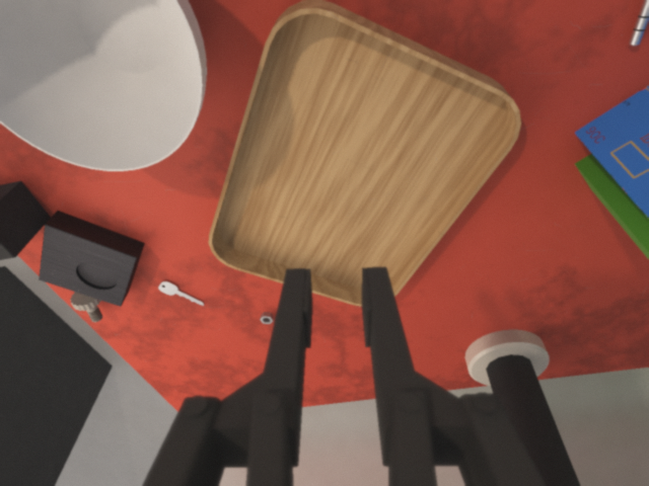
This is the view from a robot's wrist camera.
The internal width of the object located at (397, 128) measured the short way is 17.8 centimeters.
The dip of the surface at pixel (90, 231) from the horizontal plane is 90 deg.
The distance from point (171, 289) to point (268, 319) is 10.9 centimeters.
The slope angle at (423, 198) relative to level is 0 deg.
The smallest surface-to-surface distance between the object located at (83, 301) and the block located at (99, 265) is 0.4 centimeters.
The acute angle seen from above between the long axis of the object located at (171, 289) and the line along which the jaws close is 40 deg.
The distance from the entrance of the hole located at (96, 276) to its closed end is 0.4 centimeters.
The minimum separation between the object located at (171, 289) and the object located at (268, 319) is 6.3 centimeters.
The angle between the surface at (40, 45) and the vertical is 43 deg.
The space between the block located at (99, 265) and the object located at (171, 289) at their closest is 2.7 centimeters.
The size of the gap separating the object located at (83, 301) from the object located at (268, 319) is 16.7 centimeters.
